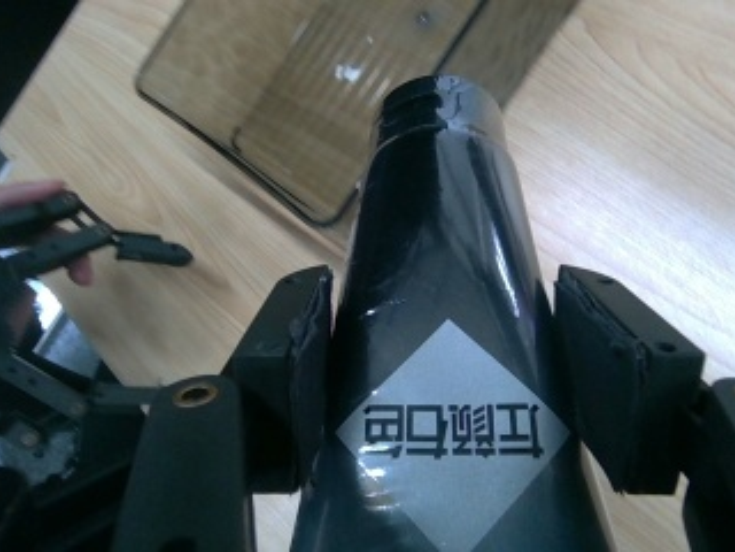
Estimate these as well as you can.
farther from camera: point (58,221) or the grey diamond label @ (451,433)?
Point (58,221)
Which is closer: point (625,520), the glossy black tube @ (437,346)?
The glossy black tube @ (437,346)
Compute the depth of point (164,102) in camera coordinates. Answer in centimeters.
28.3 cm
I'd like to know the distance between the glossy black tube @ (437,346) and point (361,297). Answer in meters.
0.018 m
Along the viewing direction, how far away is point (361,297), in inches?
3.7 in
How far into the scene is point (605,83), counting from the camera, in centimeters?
24.2 cm
